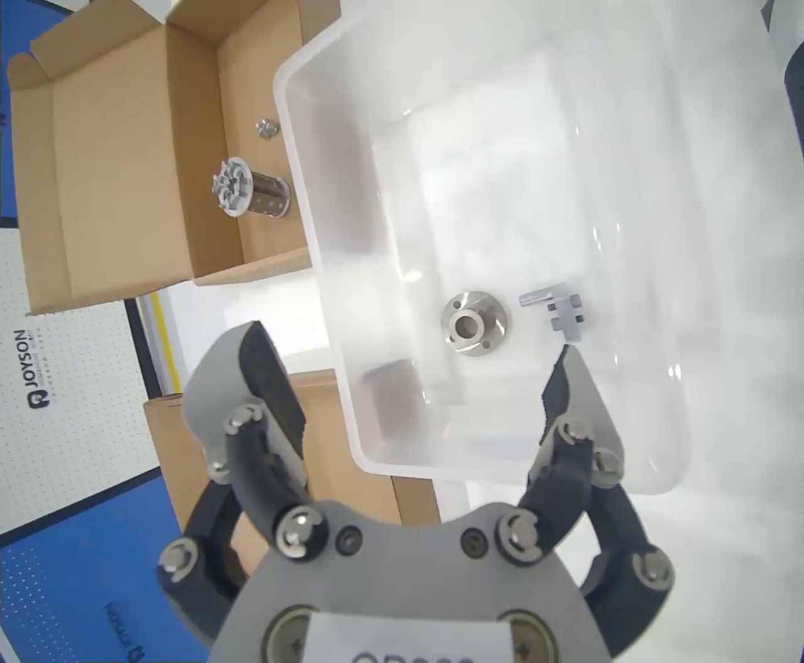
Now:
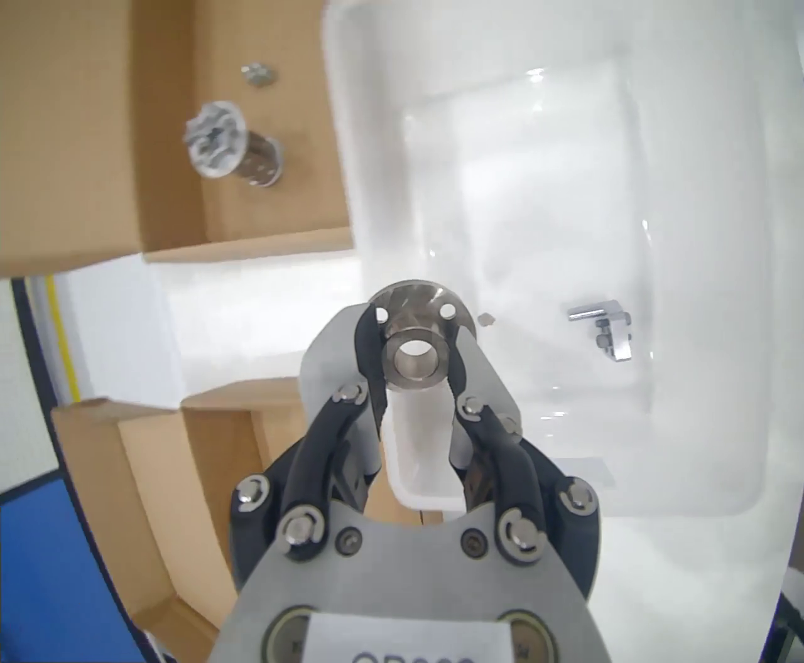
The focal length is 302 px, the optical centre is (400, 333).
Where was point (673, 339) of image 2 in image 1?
[636, 318]
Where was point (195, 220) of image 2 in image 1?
[235, 248]
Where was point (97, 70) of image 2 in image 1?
[152, 144]
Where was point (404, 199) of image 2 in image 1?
[376, 213]
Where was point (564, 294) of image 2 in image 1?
[520, 282]
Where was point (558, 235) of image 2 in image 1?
[508, 227]
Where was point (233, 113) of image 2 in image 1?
[242, 166]
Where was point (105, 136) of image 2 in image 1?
[162, 194]
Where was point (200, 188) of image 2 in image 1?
[237, 223]
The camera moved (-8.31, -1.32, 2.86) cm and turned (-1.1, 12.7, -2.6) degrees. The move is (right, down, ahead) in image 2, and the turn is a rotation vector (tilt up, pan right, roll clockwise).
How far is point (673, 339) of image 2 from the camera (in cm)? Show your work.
In image 1: (636, 318)
Lens distortion: too large to triangulate
Estimated depth ≈ 21.3 cm
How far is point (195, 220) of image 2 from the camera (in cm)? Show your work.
In image 1: (235, 248)
Lens distortion: small
With the camera's turn undone = (235, 248) rotated by (1.1, -12.7, 2.6) degrees = (138, 216)
Shift in x = 138 - 195 = -57 px
Pixels from centre = 138 - 400 = -262 px
Depth = (focal length · move right - pixels from centre · move ahead) / shift = (302 · (-8.31) - (-262) · 2.86) / (-57) = (-2509.62 - (-749.32)) / (-57) = -1760.3 / (-57) = 30.9 cm
